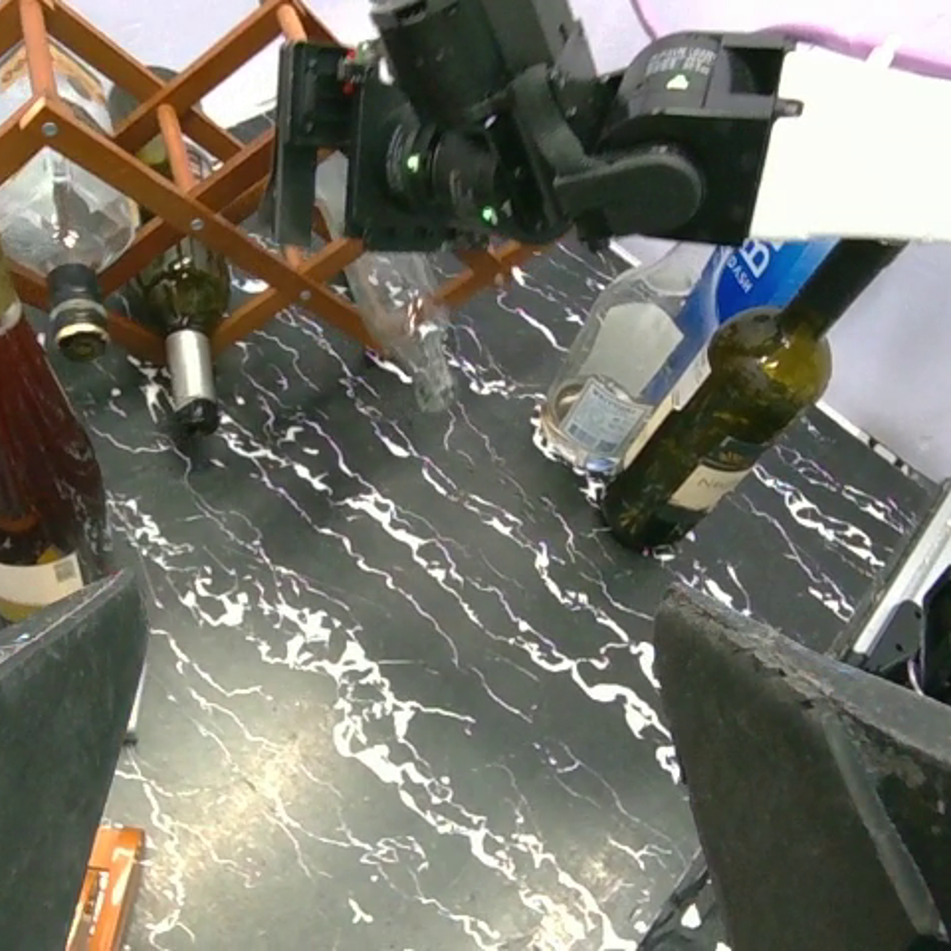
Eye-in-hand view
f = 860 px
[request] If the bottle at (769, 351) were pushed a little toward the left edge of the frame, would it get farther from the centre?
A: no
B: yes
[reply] A
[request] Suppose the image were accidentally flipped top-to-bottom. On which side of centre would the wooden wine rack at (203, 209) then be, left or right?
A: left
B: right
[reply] A
